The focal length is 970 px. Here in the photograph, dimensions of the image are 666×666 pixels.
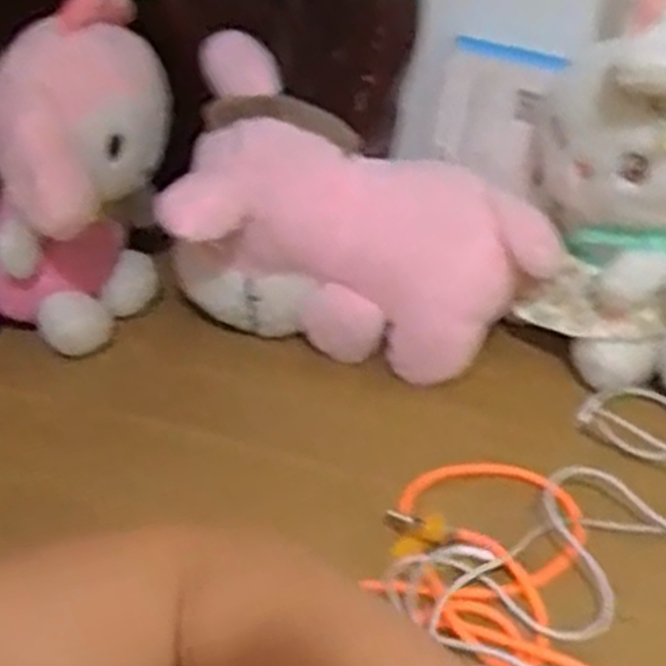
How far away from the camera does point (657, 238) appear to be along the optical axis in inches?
23.07

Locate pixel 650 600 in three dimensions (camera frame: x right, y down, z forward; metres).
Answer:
(0.165, 0.139, 0.504)

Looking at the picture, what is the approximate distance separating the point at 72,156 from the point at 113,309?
14.4cm

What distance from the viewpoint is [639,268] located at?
592 millimetres

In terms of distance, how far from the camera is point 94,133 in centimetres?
57.2

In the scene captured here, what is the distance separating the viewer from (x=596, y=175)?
0.569 m

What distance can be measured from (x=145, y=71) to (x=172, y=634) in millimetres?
403

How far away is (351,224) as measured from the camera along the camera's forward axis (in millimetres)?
605

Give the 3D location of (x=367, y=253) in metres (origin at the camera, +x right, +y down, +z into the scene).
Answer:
(0.021, -0.049, 0.605)

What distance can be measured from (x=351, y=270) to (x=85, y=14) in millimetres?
222

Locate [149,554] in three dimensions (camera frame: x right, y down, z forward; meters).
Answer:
(-0.063, 0.076, 0.331)

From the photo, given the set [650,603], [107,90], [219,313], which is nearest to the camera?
[650,603]

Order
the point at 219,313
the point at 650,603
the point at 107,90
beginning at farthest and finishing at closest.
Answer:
1. the point at 219,313
2. the point at 107,90
3. the point at 650,603

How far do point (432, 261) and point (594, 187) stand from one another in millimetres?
104

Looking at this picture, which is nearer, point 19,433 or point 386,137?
point 19,433

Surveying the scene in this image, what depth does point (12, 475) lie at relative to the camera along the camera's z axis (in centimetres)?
57.8

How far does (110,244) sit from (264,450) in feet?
0.596

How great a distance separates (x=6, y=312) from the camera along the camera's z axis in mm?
658

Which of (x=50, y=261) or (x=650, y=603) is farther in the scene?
(x=50, y=261)

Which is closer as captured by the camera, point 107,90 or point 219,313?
point 107,90

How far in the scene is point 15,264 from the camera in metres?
0.613

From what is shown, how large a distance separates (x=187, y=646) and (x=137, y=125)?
15.23 inches

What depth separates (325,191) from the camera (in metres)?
0.605
